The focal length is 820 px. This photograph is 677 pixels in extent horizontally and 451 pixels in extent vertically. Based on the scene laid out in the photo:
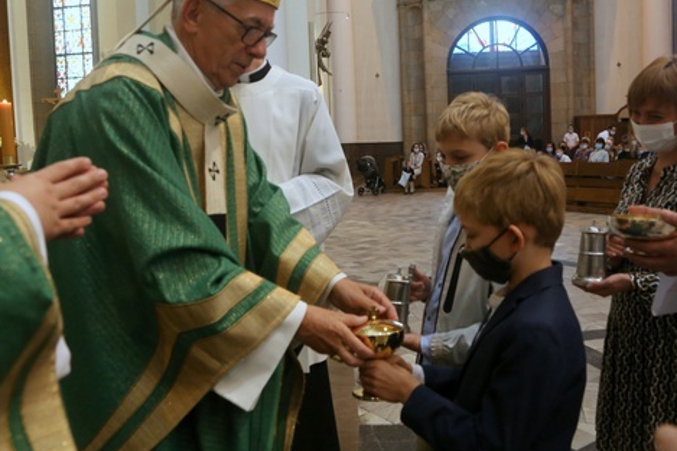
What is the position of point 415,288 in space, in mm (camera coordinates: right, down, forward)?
(237, 194, 2530)

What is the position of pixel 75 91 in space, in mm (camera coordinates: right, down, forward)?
(-631, -321, 1972)

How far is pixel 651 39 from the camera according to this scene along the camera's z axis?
21.3 meters

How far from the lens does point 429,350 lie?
2.12 metres

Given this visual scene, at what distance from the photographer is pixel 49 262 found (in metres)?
1.91

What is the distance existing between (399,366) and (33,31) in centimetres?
1613

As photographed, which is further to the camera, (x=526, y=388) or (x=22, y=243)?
(x=526, y=388)

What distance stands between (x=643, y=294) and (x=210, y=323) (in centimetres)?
148

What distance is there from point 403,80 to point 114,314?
20.9 metres

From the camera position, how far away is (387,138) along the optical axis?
22644 mm

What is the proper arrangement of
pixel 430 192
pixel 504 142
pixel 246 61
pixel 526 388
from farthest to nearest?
1. pixel 430 192
2. pixel 504 142
3. pixel 246 61
4. pixel 526 388

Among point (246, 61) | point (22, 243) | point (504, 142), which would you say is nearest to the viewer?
point (22, 243)

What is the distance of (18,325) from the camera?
1148mm

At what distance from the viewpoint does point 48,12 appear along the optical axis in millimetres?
16274

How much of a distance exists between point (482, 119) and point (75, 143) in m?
1.20

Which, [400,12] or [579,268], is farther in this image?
[400,12]

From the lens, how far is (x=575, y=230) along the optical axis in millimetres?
12131

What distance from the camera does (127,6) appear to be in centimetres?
768

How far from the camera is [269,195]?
233 centimetres

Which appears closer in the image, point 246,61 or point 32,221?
point 32,221

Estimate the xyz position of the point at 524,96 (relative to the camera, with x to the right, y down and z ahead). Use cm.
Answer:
(498, -345, 2170)

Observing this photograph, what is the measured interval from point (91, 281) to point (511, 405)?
3.16 feet

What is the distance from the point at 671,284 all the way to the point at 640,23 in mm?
21597
